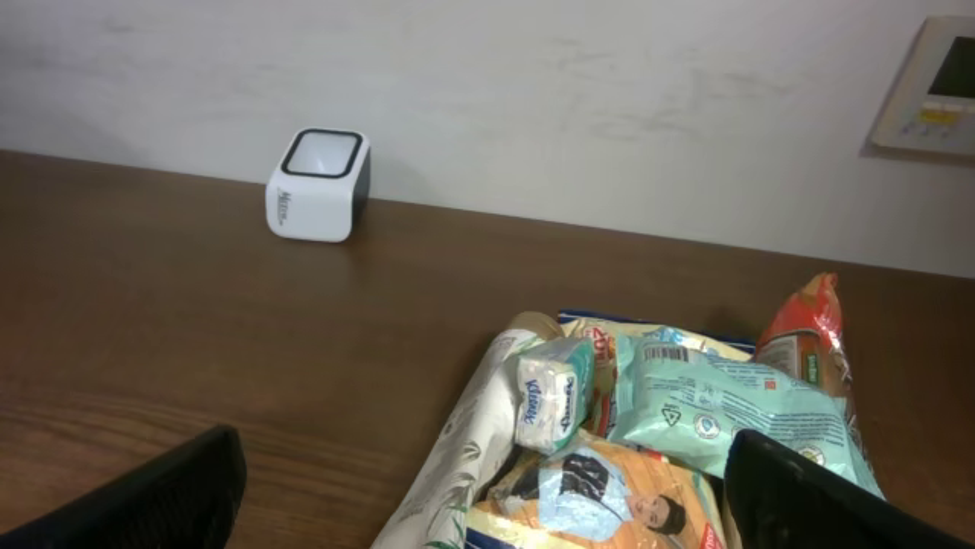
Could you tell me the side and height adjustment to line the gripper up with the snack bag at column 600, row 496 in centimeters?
5.6cm to the right, 12.5cm down
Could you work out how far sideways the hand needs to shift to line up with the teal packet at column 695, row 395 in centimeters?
10.7cm to the right
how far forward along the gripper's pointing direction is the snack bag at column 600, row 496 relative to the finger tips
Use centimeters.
Roughly 9.9cm
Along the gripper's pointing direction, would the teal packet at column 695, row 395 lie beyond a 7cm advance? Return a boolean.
True
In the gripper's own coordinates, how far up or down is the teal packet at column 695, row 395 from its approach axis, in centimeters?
9.0cm down
